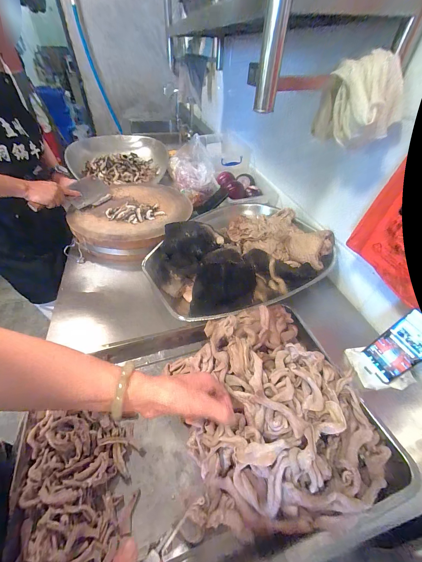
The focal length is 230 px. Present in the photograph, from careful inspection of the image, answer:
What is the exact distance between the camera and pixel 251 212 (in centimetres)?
85.0

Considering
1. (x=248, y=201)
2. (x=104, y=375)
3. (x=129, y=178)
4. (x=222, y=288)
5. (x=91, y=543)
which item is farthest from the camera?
(x=129, y=178)

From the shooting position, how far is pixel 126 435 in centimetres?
42.1

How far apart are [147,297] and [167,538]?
0.528m

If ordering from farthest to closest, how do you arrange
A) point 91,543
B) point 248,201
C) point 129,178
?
1. point 129,178
2. point 248,201
3. point 91,543

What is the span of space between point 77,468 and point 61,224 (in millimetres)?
720

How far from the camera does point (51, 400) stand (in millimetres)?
257

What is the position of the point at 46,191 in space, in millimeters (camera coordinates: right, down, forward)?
(-526, -286, 743)

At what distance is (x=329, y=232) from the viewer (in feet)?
2.201

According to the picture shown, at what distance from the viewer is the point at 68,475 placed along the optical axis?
35.8 cm

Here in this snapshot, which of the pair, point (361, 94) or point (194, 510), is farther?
point (361, 94)

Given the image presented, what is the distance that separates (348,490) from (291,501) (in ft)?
0.257

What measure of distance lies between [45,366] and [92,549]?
0.262m

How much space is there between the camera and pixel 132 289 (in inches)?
28.02

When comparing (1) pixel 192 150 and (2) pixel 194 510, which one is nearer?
(2) pixel 194 510

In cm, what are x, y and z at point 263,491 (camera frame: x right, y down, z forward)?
(7.6, 30.3, 33.5)

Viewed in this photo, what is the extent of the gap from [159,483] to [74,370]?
264mm

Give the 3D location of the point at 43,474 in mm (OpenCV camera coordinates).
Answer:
(-255, 297, 356)

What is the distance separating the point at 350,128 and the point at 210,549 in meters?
0.731

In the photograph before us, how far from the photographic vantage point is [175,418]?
1.472ft

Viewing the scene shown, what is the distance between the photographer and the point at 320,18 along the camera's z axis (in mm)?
364

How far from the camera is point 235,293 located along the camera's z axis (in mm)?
598

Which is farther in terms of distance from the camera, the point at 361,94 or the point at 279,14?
the point at 361,94
